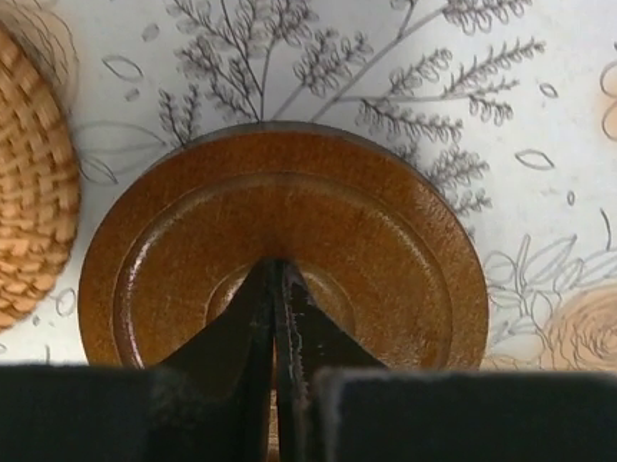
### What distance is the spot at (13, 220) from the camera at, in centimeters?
14.6 cm

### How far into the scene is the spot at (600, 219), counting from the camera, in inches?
6.0 in

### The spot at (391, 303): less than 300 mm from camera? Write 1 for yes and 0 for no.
1

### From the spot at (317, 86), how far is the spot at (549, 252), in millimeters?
77 mm

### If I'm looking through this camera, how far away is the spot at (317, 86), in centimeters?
13.8 cm

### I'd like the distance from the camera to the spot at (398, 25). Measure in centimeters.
13.3 cm

